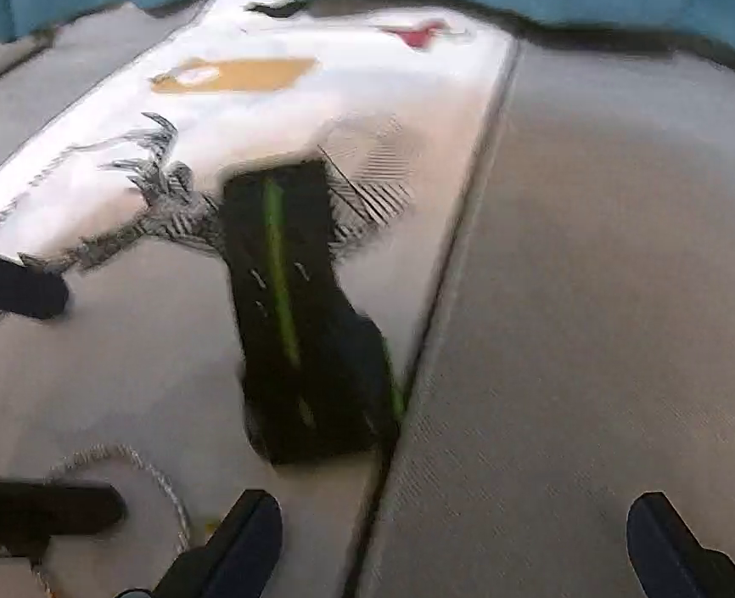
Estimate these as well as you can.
distance camera pixel [692, 157]
(Unit: centimetres)
Answer: 22.7
whats closer to the camera pixel [96, 589] or pixel [80, 279]
Answer: pixel [96, 589]
Camera-to-pixel [265, 199] range, in centimetres?
Answer: 10.2
How far back from the lens is pixel [294, 452], in centimetres?
Answer: 11.8
Answer this for the image: pixel [173, 115] closer to the camera than pixel [37, 583]? (yes/no)
Answer: No.
